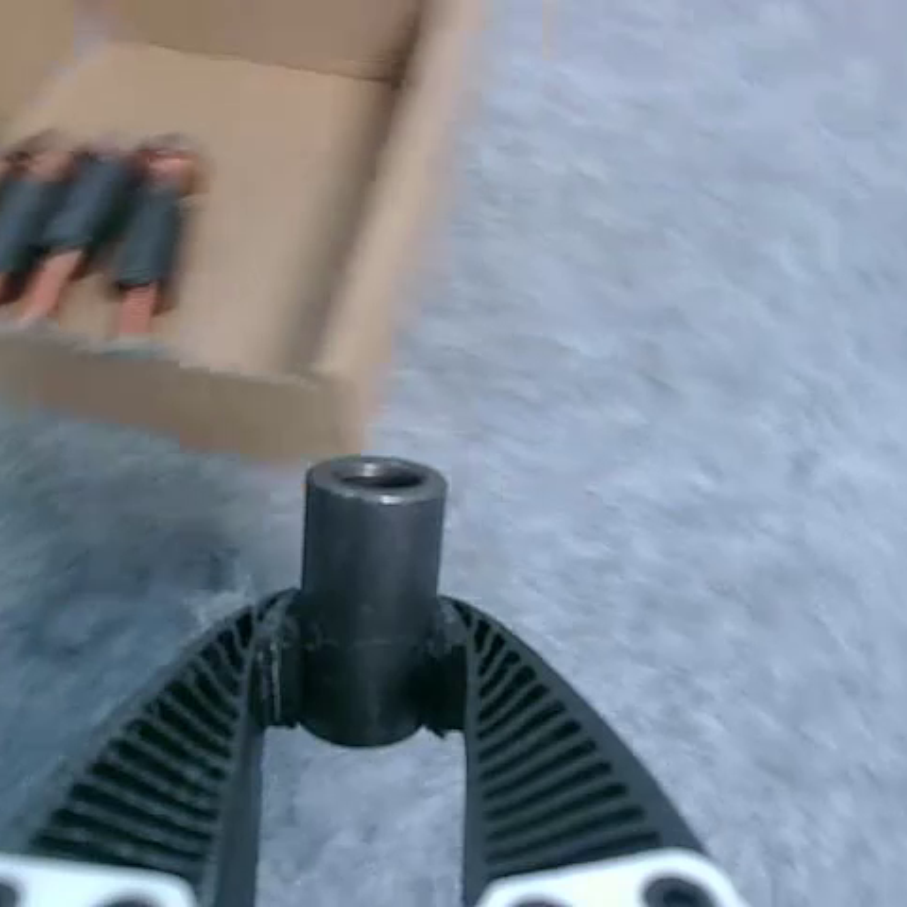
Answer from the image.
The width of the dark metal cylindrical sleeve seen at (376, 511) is 19 millimeters.
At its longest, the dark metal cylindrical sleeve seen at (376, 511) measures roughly 39 millimeters.
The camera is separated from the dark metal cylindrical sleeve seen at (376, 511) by 108 millimeters.
